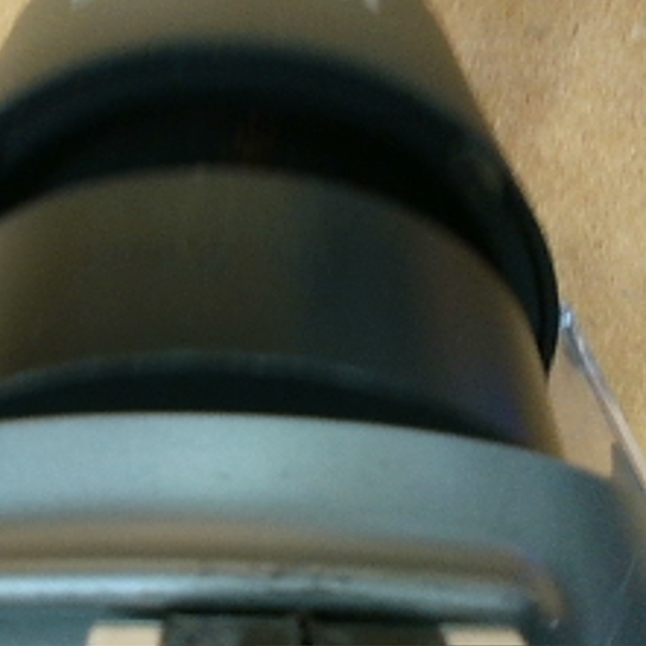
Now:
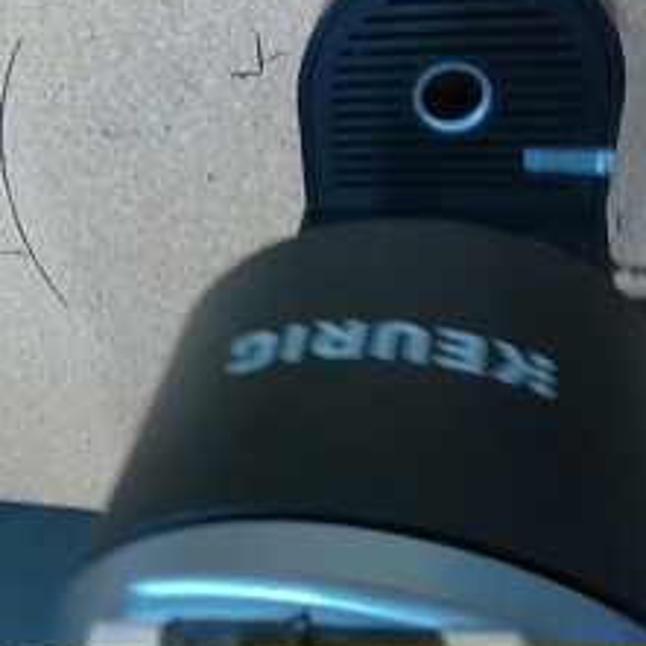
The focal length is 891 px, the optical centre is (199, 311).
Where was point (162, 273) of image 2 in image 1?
out of view
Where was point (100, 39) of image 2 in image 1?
out of view
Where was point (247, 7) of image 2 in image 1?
out of view
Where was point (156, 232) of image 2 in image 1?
out of view
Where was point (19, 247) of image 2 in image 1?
out of view
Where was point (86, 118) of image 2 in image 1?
out of view
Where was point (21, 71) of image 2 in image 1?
out of view
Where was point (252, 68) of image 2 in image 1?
out of view
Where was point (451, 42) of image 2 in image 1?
out of view
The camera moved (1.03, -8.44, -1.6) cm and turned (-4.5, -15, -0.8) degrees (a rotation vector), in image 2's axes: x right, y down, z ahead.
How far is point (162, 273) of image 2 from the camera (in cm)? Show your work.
In image 1: out of view, so can't triangulate
Depth ≈ 47.7 cm
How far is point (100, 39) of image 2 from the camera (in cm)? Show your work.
In image 1: out of view, so can't triangulate
Depth ≈ 39.8 cm
